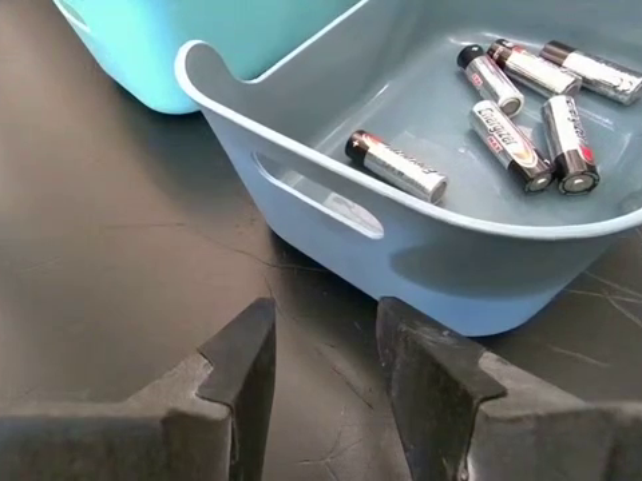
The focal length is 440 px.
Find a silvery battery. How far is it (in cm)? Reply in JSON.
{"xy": [500, 134], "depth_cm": 19.0}
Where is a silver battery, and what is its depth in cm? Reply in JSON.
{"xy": [542, 75], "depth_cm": 20.7}
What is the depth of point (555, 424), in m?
0.04
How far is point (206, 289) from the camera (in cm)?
18.3
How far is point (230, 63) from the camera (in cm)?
24.4
